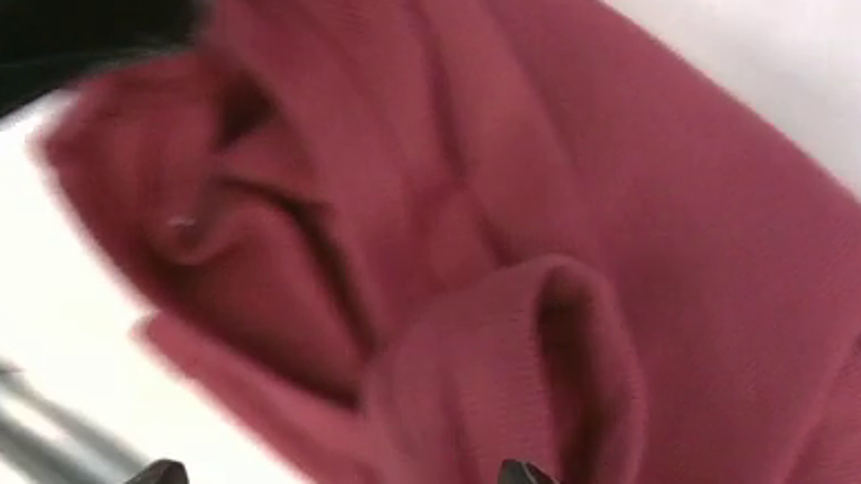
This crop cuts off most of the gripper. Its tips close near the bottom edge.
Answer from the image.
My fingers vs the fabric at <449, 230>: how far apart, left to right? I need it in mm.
right 25 mm
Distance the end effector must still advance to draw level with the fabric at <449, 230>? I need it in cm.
8.1 cm
